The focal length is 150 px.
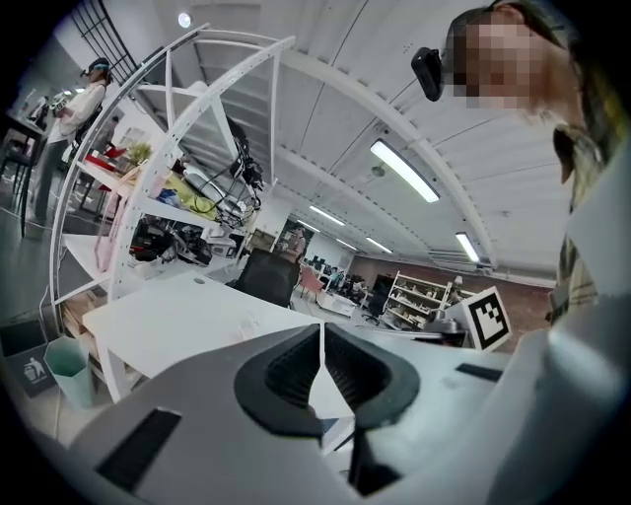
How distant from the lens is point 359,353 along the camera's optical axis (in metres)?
0.07

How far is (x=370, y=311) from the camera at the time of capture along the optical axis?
15.081 feet

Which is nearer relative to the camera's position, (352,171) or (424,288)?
(352,171)

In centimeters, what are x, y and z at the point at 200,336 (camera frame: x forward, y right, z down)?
(31.2, -32.3, 23.8)

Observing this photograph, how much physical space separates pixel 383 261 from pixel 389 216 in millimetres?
2224

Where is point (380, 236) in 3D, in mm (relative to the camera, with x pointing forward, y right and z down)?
(4655, 2024, -462)

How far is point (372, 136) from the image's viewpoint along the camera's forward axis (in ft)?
5.43

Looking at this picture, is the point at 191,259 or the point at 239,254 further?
the point at 239,254

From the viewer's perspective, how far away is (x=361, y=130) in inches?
64.76

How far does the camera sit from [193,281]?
551 mm

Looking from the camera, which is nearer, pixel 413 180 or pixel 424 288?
pixel 413 180

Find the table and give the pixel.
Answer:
(167, 317)

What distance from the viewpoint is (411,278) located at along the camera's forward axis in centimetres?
411.9

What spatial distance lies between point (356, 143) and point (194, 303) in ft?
8.30

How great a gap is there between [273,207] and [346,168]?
2.93 metres

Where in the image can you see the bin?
[69,370]

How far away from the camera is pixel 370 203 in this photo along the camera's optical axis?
3269mm

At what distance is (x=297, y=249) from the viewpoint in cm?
255.1

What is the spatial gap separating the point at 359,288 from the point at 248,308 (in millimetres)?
4636
